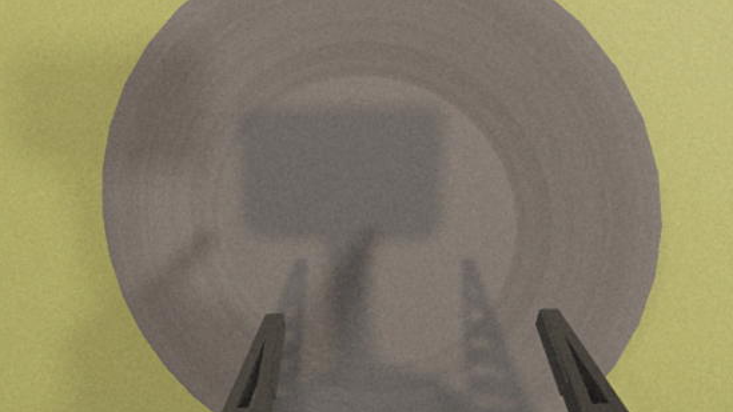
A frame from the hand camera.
point (x=721, y=152) left/right of gripper	Right.
lateral move to align with the plate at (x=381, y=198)	Left 0.2 centimetres.
point (x=728, y=207) lateral displacement from the gripper axis	Right 13.2 centimetres.
